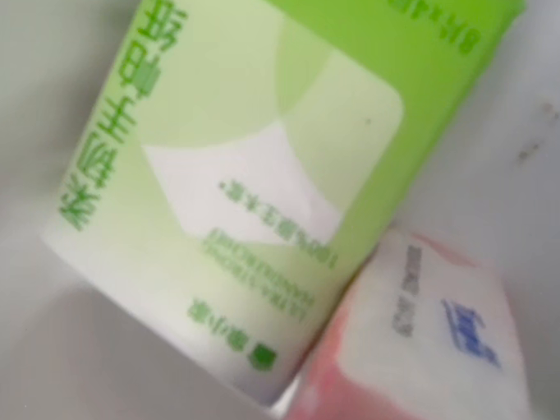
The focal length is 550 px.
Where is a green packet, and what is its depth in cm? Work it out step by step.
Location: (313, 34)
Edge pixels: (127, 32), (400, 201)
Span in pixels = sqrt((400 - 127)^2 + (201 - 32)^2) = 321 px
Real span: about 5.2 cm
Distance from the camera = focal length * real span / span in pixels = 550 * 5.2 / 321 = 8.9 cm
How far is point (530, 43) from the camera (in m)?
0.105
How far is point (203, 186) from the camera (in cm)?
9.3
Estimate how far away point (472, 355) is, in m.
0.079
